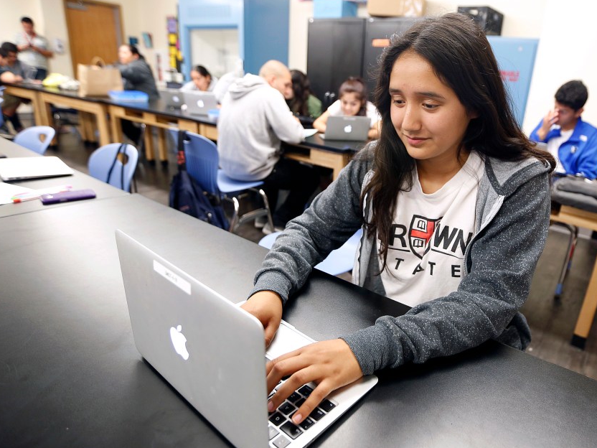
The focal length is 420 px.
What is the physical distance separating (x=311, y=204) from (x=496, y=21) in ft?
13.0

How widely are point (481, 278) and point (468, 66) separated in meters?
0.39

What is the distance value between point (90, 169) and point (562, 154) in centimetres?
286

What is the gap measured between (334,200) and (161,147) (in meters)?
4.41

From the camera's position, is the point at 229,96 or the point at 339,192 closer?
the point at 339,192

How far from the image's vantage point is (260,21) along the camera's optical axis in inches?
232

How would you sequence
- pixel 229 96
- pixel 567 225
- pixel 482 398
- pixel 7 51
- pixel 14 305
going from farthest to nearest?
pixel 7 51 → pixel 229 96 → pixel 567 225 → pixel 14 305 → pixel 482 398

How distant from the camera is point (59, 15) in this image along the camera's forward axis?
7.48 metres

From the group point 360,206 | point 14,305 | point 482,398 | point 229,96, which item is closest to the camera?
point 482,398

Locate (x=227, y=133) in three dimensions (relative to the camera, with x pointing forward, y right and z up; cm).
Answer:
(271, -45, 57)

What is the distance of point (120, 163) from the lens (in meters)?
2.14

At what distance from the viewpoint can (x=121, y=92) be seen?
444 centimetres

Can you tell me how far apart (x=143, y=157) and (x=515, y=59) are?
4.05 m

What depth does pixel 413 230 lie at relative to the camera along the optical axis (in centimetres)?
98

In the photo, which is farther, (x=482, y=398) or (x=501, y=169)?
(x=501, y=169)

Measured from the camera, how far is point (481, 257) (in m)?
0.81

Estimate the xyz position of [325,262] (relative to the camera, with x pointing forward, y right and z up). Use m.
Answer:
(1.57, 0.10, -0.14)

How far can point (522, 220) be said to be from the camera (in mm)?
786

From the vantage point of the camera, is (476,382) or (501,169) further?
(501,169)

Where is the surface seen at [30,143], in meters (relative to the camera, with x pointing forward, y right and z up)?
(2.75, -1.69, 0.50)

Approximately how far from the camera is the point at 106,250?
3.47ft

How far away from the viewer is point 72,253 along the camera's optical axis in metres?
1.04

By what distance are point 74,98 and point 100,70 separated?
41 cm
